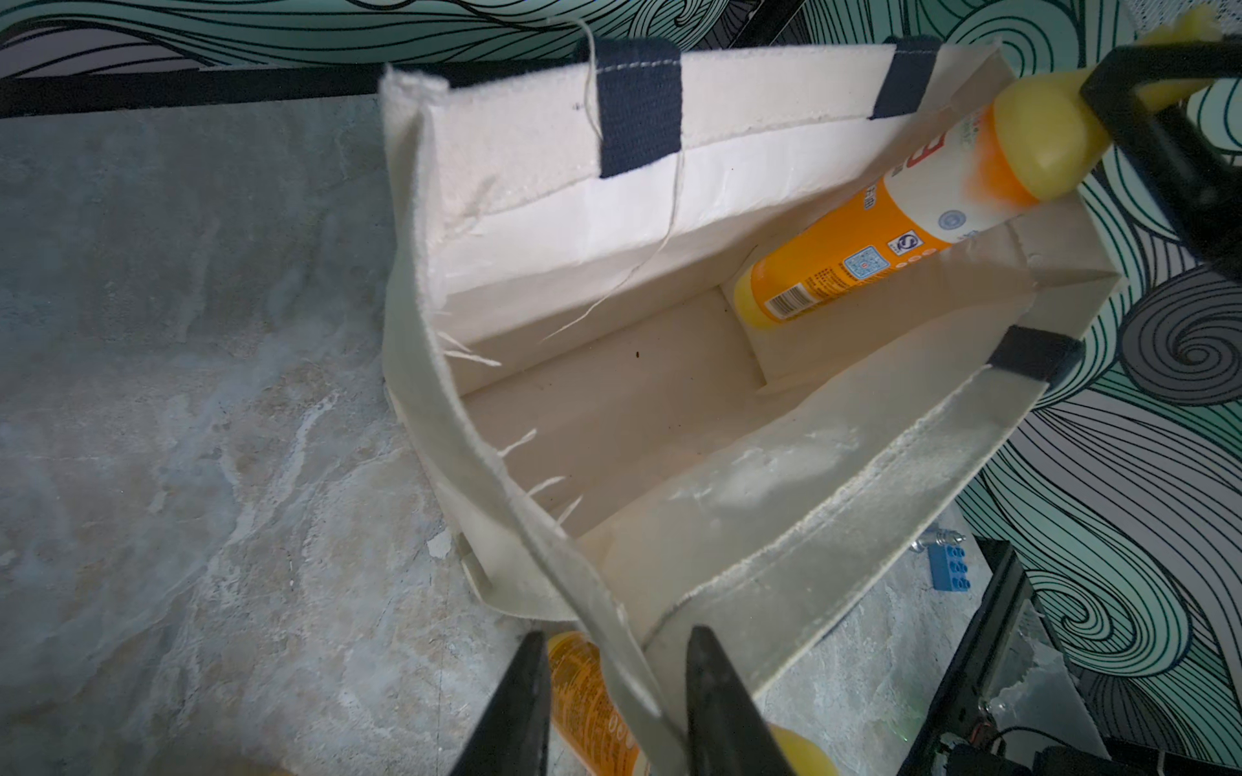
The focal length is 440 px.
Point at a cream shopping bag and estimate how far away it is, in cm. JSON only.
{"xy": [605, 184], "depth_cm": 13.9}
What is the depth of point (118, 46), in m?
0.27
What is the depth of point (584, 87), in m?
0.11
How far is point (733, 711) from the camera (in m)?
0.07
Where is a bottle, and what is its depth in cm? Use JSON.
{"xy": [1024, 149], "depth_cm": 19.2}
